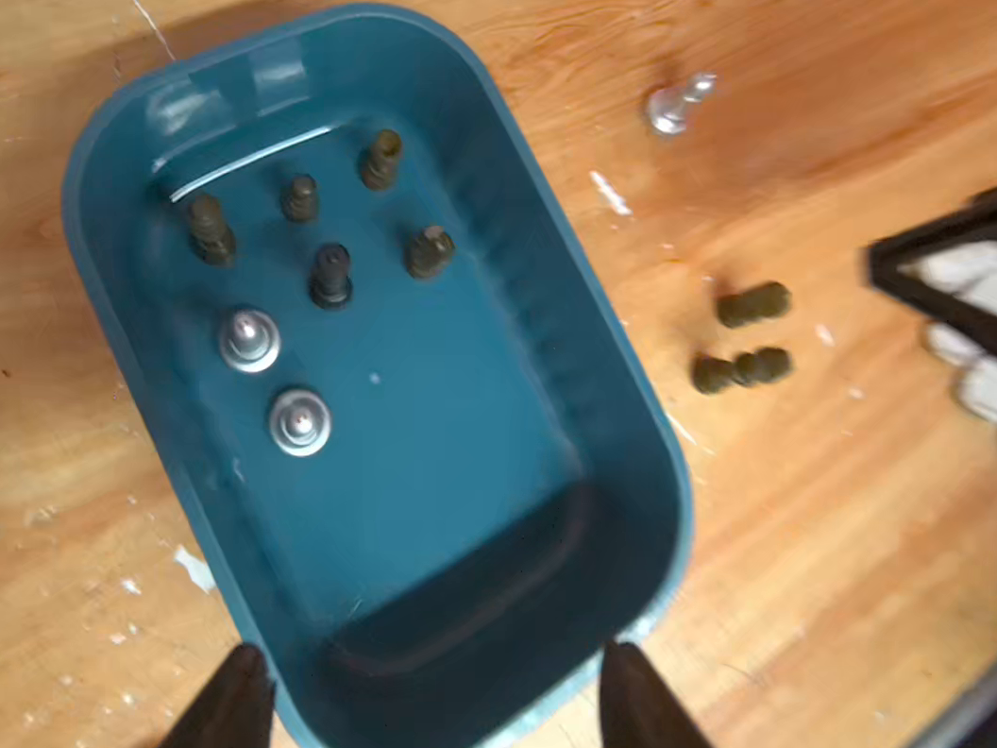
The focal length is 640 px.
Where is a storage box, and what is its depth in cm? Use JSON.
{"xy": [440, 451], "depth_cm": 28.6}
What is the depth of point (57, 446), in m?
0.253
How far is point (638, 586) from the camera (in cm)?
24.0
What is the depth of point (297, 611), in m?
0.258
